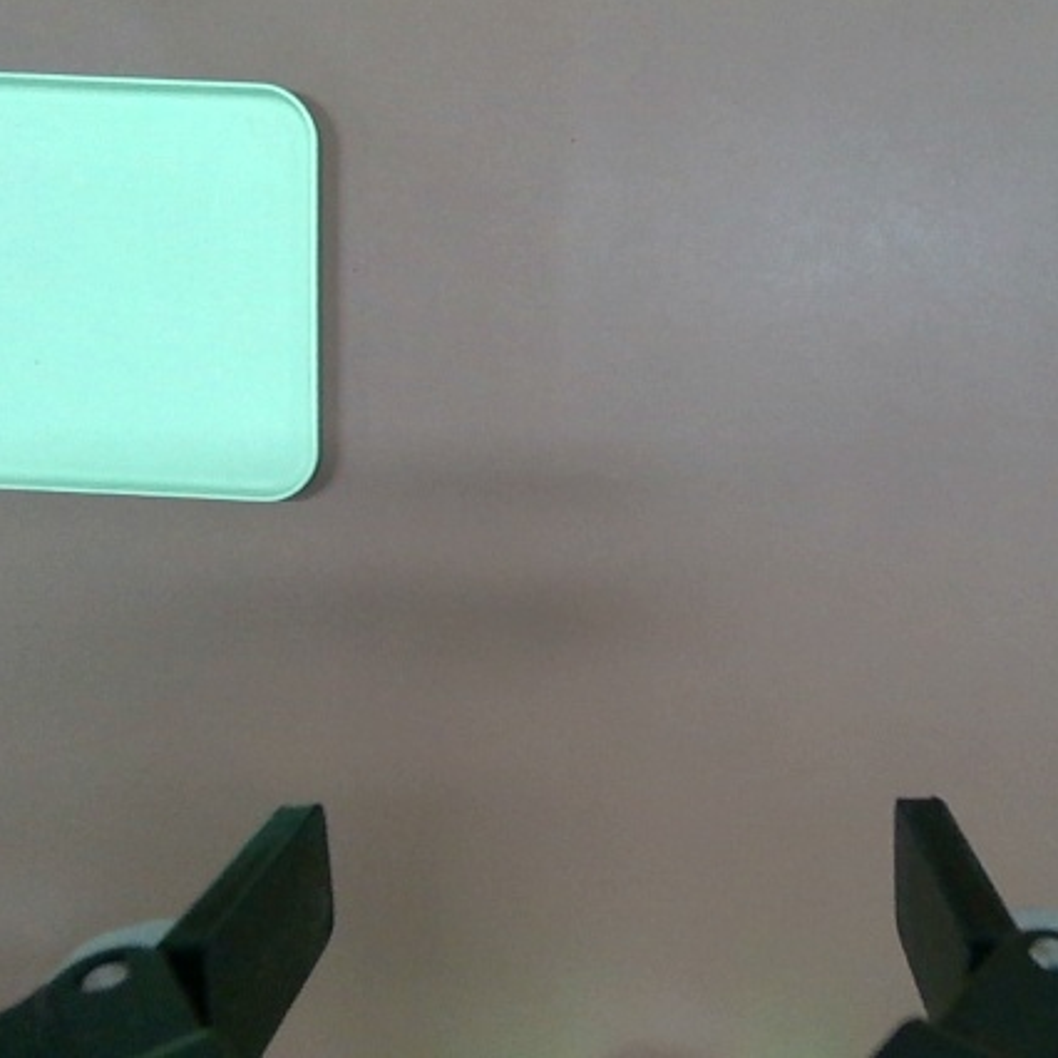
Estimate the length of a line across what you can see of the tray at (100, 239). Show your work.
Actual size ≈ 26.7 cm
Edges: (96, 78), (96, 490)
Size in pixels = 490 - 78 = 412 px
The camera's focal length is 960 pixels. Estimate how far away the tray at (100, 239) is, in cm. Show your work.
Distance = focal length * actual size / size in pixels = 960 * 26.7 / 412 = 62.2 cm
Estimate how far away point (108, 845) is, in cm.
67.8
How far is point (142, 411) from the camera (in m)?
0.633
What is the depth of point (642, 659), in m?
0.650
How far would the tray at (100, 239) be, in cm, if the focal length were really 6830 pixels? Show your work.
Distance = focal length * actual size / size in pixels = 6830 * 26.7 / 412 = 442.6 cm
